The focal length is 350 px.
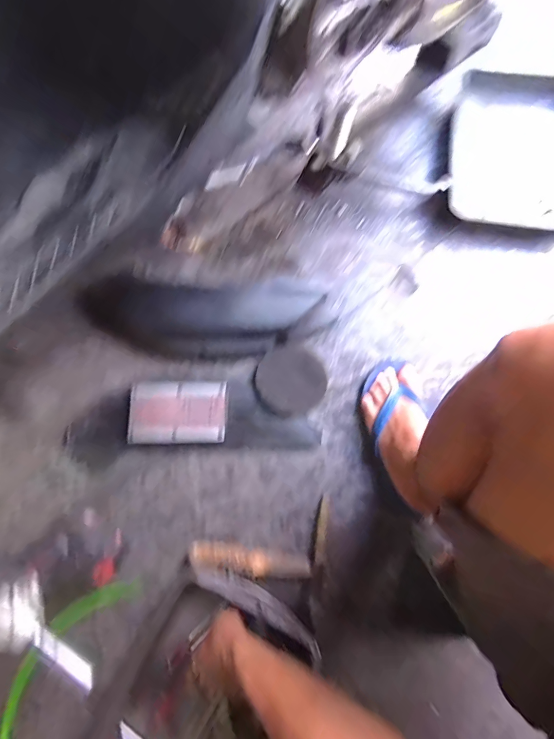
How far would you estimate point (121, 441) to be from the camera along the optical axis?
2.047 feet

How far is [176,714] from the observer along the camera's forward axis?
0.541 metres

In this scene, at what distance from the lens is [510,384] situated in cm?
21.5

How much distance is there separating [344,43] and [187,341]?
47.2cm

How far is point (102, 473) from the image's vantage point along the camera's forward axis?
609 millimetres

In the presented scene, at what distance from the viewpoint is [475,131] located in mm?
768

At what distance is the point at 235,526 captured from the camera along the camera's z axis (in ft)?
1.962

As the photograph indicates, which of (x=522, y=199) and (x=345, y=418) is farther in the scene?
(x=522, y=199)

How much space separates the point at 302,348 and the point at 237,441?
8.07 inches

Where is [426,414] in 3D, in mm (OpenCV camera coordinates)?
(243, 72, 568)

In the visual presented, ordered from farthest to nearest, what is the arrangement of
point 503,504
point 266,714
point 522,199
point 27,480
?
point 522,199
point 27,480
point 266,714
point 503,504

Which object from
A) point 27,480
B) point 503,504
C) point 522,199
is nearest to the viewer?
point 503,504

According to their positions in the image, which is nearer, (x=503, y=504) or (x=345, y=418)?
(x=503, y=504)

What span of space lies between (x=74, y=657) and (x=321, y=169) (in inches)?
32.31

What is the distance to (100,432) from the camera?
61.6 centimetres

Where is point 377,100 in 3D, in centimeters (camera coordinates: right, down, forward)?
(21.7, -58.5, 76.0)

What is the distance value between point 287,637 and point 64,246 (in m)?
0.613

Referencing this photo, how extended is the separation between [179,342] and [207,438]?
178mm

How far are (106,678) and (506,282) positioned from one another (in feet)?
3.336

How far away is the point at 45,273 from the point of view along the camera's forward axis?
1.342ft

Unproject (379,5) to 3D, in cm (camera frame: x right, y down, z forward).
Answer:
(12.0, -42.5, 40.8)

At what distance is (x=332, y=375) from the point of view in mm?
643

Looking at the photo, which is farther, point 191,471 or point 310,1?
point 191,471
